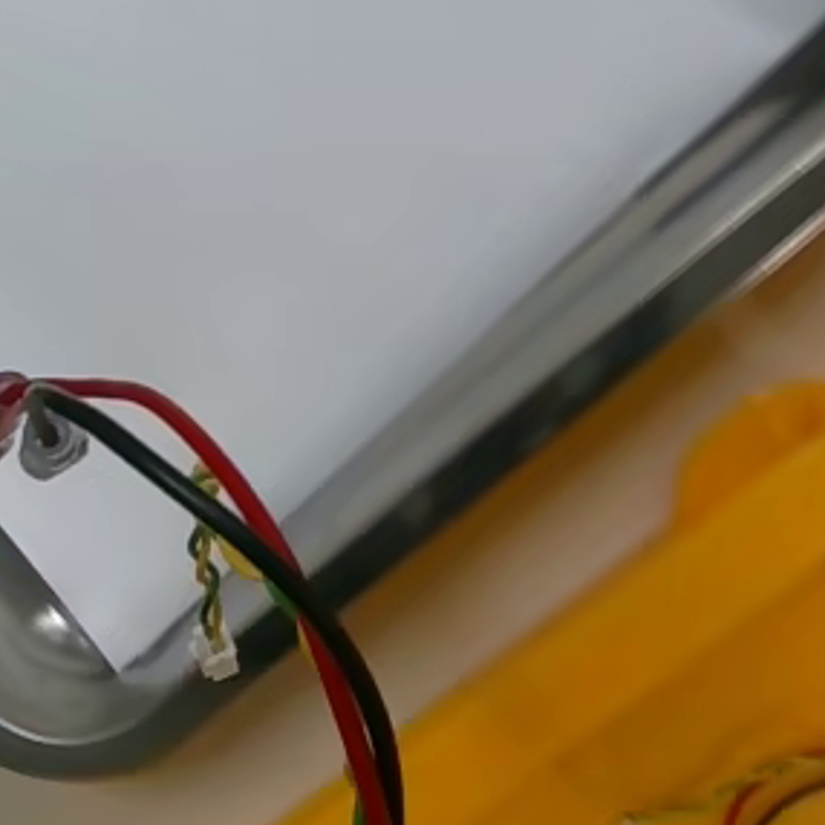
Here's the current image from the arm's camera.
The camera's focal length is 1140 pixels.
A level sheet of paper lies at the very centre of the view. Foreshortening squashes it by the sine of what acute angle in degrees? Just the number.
76
